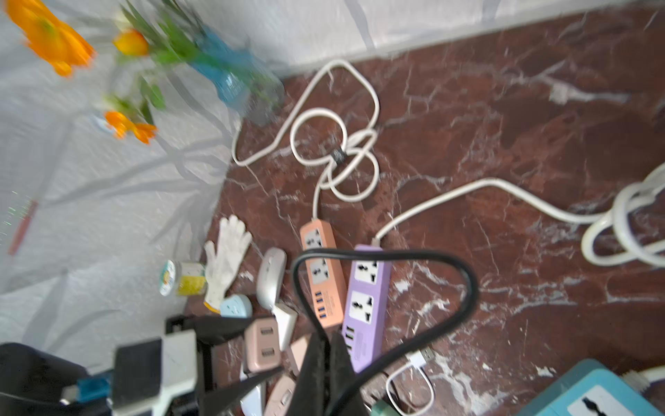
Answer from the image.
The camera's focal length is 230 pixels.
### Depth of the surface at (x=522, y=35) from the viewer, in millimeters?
about 317 mm

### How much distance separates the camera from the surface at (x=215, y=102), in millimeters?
about 661 mm

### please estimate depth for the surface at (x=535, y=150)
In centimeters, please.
about 28.2 cm

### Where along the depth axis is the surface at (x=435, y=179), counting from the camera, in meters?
about 0.341 m

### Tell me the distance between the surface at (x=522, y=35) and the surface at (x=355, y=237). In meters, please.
about 0.350 m

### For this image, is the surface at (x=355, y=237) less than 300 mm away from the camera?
no

